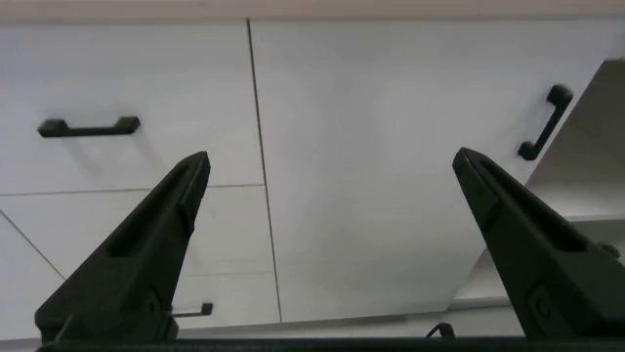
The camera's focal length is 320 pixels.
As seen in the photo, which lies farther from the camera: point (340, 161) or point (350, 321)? Point (350, 321).
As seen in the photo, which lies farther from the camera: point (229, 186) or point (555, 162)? Point (555, 162).
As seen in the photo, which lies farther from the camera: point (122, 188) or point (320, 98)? Point (122, 188).
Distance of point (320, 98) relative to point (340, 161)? 9.9 centimeters.
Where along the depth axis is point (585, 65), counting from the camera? 36.8 centimeters.
